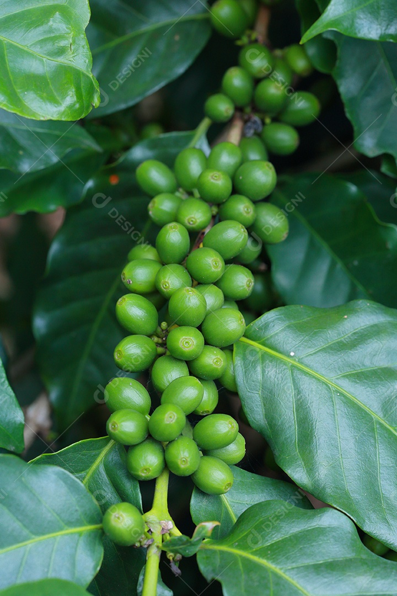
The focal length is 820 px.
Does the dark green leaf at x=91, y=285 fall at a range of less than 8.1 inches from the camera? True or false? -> false
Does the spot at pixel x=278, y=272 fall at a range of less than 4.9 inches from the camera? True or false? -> false
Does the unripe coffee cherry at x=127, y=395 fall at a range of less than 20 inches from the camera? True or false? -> true
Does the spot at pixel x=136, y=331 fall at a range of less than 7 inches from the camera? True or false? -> false
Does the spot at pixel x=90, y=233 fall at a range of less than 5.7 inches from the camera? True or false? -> false
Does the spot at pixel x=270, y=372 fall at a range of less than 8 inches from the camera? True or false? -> false
